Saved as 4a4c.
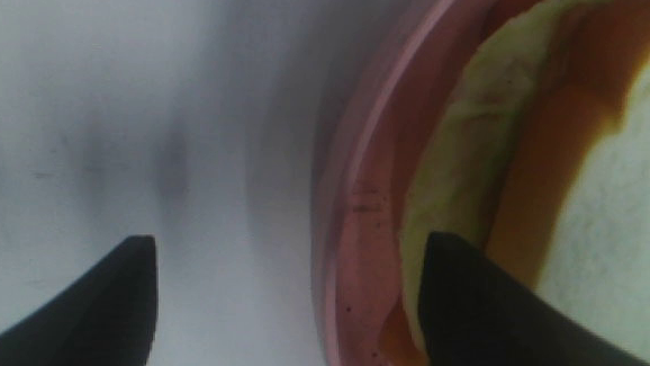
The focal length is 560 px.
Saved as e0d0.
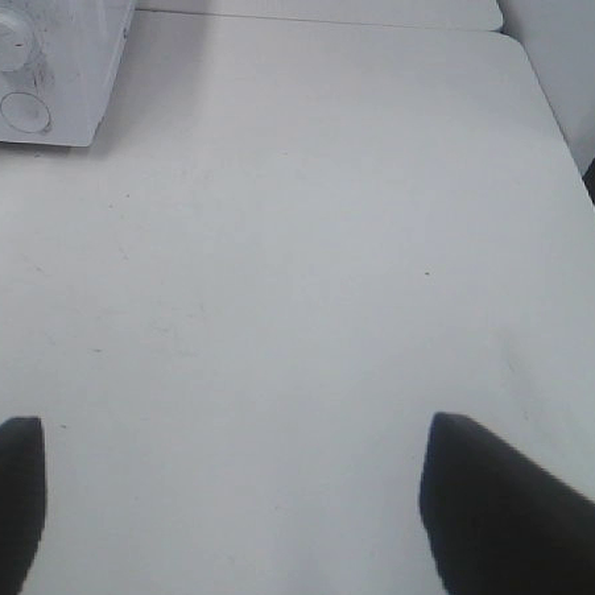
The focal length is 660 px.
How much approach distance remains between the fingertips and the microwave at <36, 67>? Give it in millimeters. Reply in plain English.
Along where the gripper points, the separation between its tips and the microwave at <36, 67> is 392 millimetres.
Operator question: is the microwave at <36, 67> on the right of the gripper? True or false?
false
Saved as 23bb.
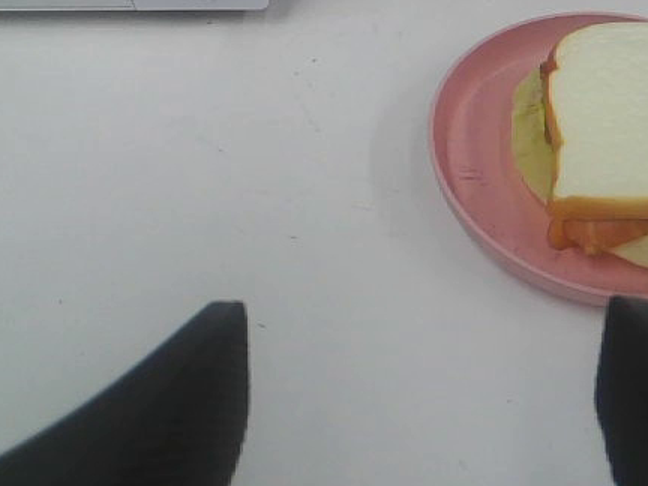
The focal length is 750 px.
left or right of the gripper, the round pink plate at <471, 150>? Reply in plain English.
To line up with the round pink plate at <471, 150>, the gripper must shift right.
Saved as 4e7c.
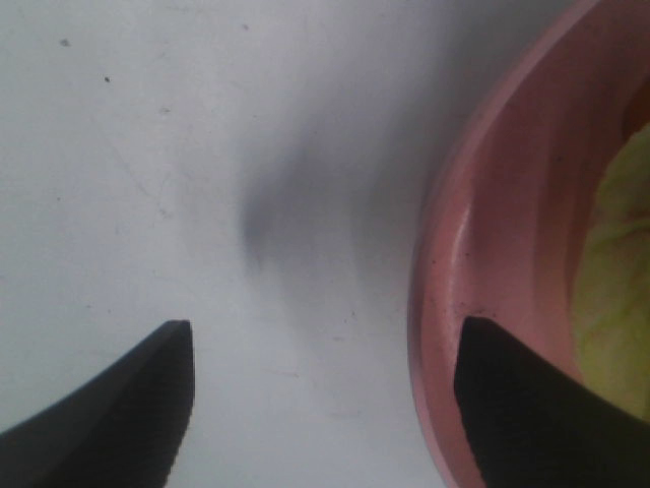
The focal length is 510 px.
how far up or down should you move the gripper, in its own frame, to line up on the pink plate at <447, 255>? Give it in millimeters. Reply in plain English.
Measured in the wrist cam image, the pink plate at <447, 255>'s vertical distance from the end effector's aim line is 7 millimetres up.
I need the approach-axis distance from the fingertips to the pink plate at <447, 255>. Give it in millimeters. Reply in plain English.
Along the gripper's pointing direction, the pink plate at <447, 255> lies ahead of the fingertips by 43 millimetres.
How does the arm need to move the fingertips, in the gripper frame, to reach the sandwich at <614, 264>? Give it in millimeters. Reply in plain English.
Measured from the fingertips in the gripper frame, the sandwich at <614, 264> lies 77 millimetres to the right, 14 millimetres up and 21 millimetres forward.
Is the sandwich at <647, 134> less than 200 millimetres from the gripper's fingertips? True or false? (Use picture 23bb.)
false
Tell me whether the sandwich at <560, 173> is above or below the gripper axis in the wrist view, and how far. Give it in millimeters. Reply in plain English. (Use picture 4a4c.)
In the tool frame, the up-or-down offset from the tool line to the sandwich at <560, 173> is 17 millimetres up.
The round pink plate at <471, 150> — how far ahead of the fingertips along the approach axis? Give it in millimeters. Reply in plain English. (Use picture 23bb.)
Looking down the gripper's axis, the fingertips are behind the round pink plate at <471, 150> by 323 millimetres.
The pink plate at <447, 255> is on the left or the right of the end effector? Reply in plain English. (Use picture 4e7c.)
To reach the pink plate at <447, 255>, the hand has to go right.
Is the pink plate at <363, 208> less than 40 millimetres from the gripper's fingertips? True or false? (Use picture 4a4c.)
false
